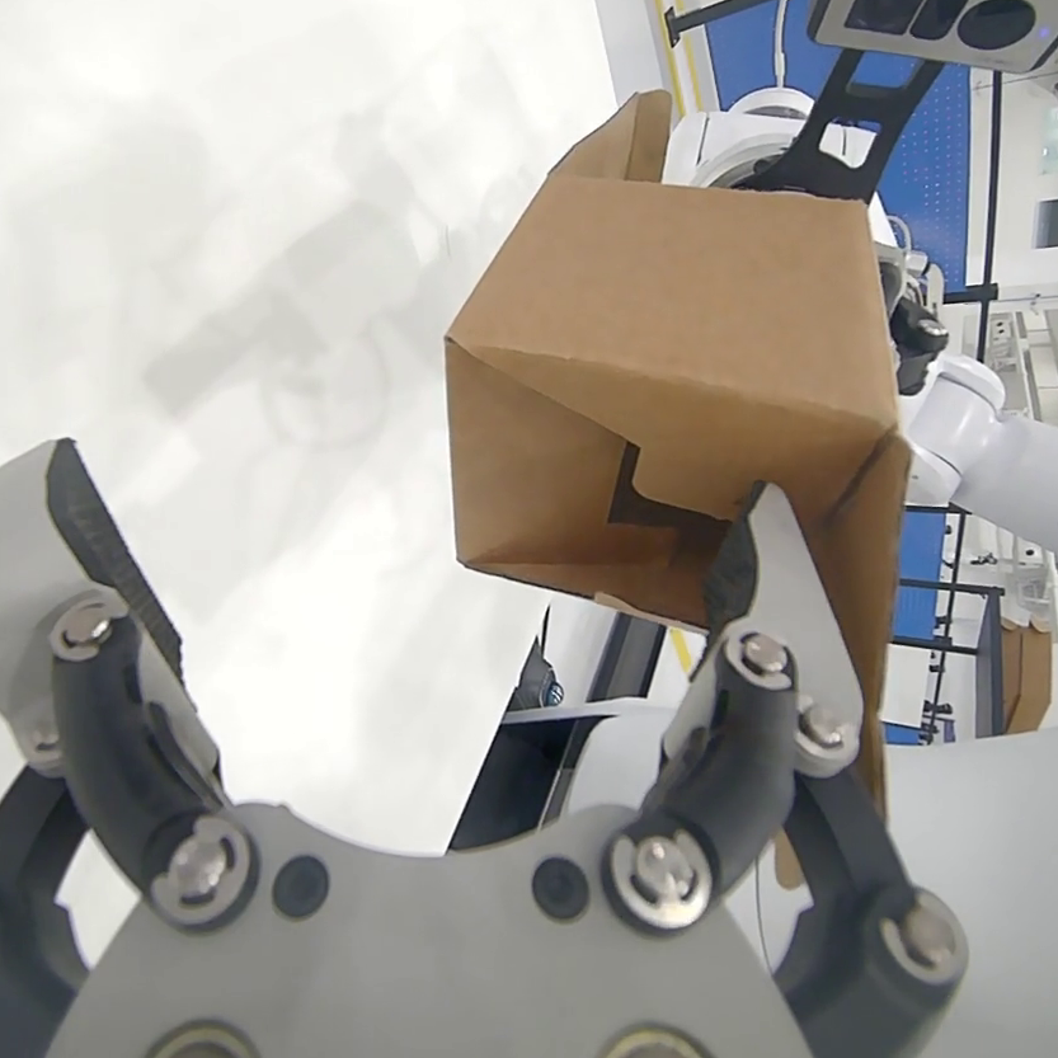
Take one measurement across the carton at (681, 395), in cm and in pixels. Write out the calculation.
Physical span ~ 9.0 cm
Opposite edges: (476, 284), (899, 513)
Span in pixels = sqrt((899 - 476)**2 + (513 - 284)**2) = 481 px
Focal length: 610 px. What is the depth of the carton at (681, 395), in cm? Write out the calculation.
Distance = focal length * physical span / span in pixels = 610 * 9.0 / 481 = 11.4 cm
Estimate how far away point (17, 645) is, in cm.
7.5
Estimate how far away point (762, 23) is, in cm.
238.2
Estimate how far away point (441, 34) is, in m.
0.354
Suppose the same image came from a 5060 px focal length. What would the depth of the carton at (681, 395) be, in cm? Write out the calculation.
Distance = focal length * physical span / span in pixels = 5060 * 9.0 / 481 = 94.7 cm
